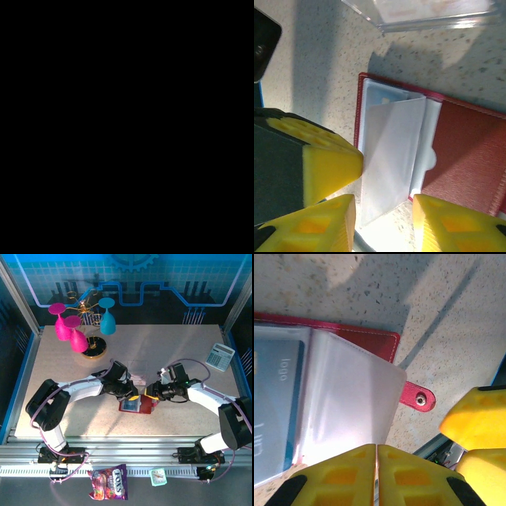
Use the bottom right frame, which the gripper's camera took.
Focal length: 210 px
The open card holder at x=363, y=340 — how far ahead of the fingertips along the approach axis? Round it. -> 7 cm
